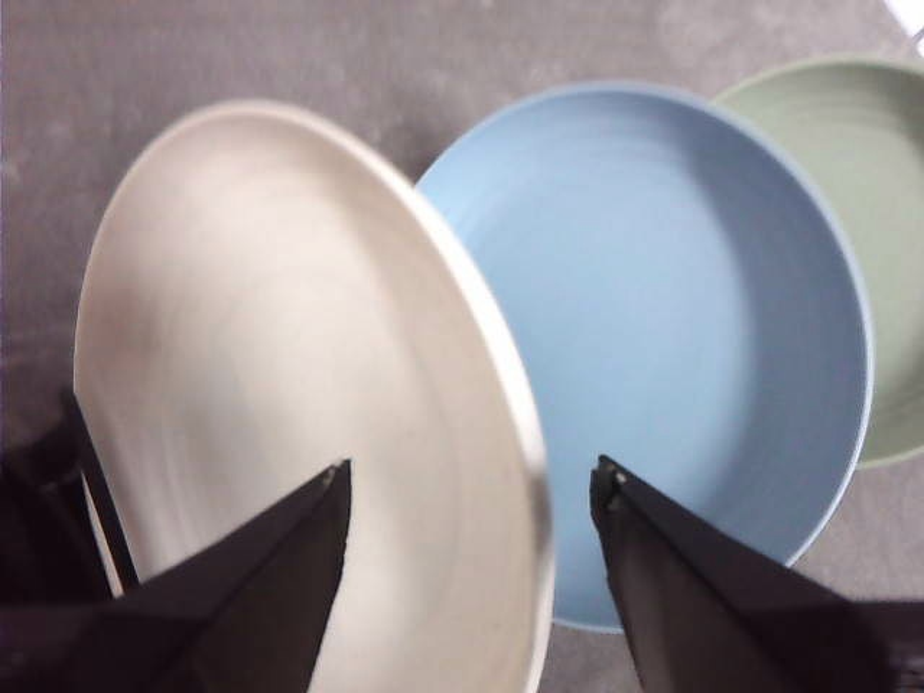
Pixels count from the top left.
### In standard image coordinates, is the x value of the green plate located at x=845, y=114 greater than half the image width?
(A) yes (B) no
A

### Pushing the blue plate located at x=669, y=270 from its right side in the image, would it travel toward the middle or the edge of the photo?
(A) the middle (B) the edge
A

